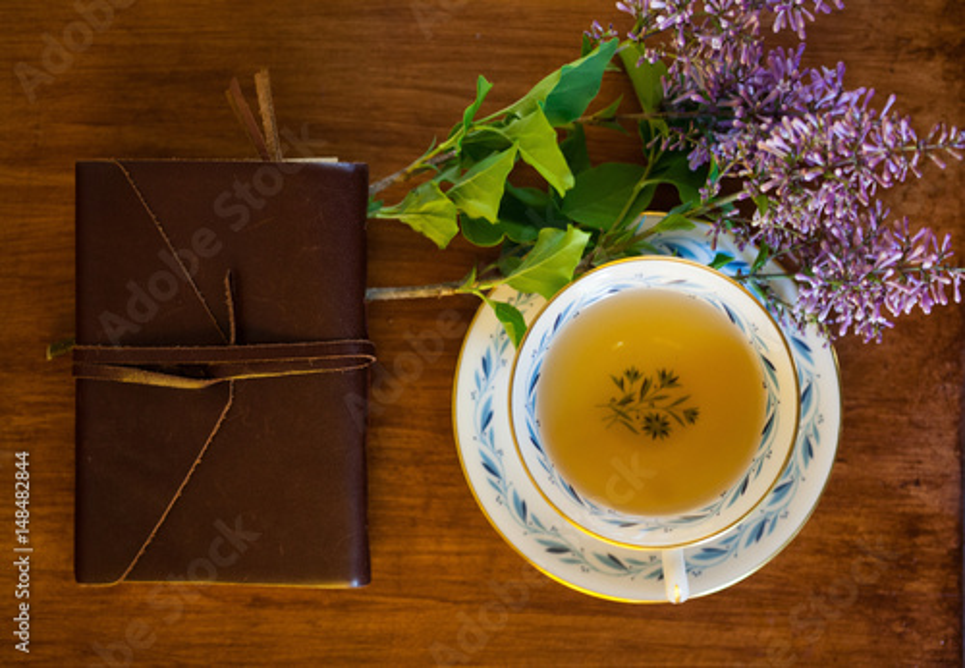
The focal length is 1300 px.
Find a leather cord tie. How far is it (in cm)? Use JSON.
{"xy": [217, 363], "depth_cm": 47.5}
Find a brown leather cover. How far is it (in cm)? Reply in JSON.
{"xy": [269, 419], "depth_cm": 48.4}
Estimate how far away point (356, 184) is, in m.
0.480
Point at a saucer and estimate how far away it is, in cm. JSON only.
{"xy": [601, 555], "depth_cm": 51.4}
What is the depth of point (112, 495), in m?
0.489
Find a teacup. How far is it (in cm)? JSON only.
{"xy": [653, 404], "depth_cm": 51.6}
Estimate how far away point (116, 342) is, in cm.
48.2
